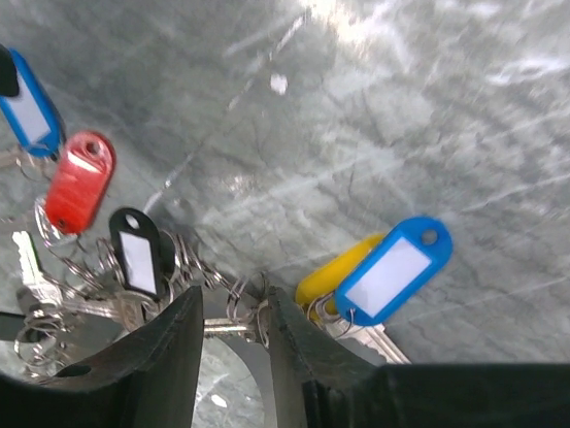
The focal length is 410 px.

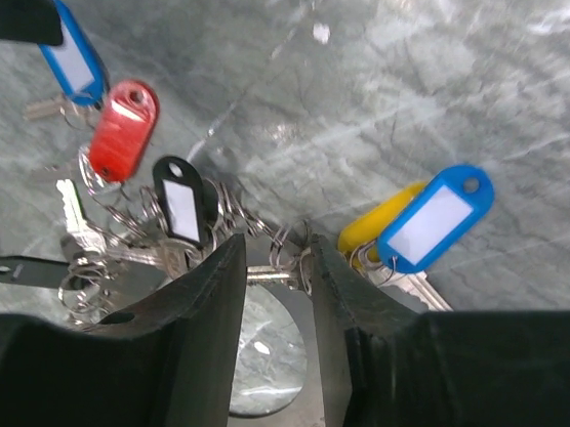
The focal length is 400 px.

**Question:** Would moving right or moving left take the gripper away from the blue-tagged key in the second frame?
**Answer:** right

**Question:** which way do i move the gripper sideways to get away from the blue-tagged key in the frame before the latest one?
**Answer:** right

